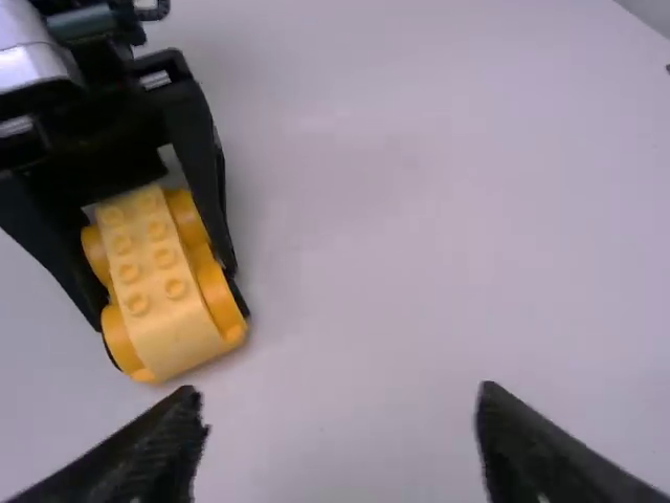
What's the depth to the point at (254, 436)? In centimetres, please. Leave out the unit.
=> 18.3
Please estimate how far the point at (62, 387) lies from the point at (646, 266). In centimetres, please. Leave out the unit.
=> 30.7
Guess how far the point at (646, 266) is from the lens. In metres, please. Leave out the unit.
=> 0.222
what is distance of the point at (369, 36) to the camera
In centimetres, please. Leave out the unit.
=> 31.6
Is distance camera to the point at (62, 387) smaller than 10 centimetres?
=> nope
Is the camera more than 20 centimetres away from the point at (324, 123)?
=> yep
